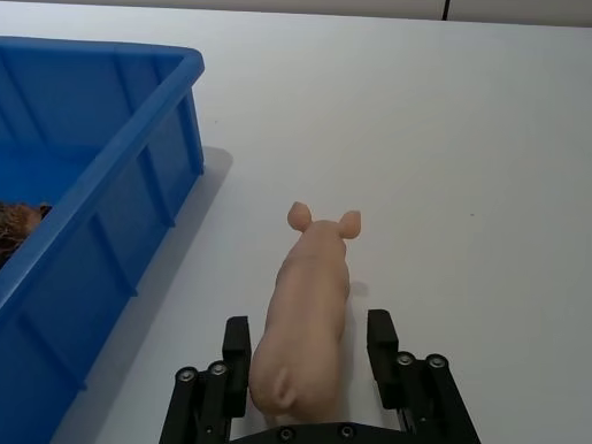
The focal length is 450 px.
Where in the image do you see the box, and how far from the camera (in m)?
(104,250), 0.186 m

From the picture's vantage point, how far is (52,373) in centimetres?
16.4

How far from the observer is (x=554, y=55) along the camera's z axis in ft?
1.28

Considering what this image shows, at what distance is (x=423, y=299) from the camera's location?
216 millimetres

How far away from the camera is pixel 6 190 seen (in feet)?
0.91

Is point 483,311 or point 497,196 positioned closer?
point 483,311

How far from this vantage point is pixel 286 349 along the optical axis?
0.504ft

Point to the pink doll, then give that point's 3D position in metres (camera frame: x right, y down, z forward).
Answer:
(304, 319), at (0.003, 0.034, 0.158)

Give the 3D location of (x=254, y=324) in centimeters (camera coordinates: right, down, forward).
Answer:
(-1.9, 4.7, 20.8)

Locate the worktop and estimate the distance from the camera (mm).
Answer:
(505, 145), 303 mm

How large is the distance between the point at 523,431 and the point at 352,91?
26.5 cm

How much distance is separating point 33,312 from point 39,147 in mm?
200

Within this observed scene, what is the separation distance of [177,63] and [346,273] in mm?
153

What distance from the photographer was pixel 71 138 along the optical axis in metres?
0.30

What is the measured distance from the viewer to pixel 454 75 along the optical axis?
1.217ft

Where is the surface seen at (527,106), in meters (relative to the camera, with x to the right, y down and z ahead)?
(0.173, -0.087, 0.336)

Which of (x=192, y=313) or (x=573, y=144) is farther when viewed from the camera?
(x=573, y=144)

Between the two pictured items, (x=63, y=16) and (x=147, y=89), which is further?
(x=63, y=16)

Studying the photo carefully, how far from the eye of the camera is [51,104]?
0.28 m

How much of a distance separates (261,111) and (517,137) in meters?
0.18
